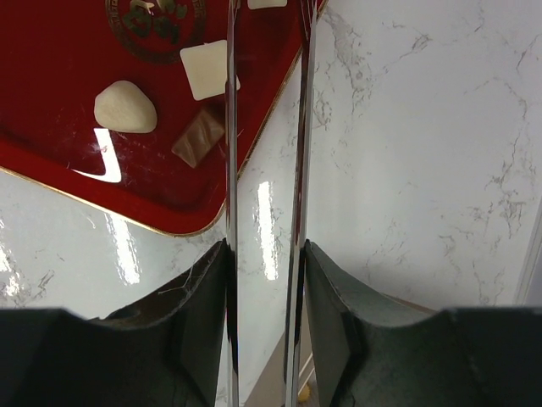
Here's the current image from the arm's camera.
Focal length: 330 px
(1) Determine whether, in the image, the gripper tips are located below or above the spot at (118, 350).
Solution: In the image, the gripper tips are above the spot at (118, 350).
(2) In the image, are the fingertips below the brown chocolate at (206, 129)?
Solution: Yes.
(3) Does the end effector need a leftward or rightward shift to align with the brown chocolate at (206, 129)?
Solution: Pretty sure it's left.
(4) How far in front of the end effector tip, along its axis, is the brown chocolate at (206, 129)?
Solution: 0.08 metres in the pointing direction.
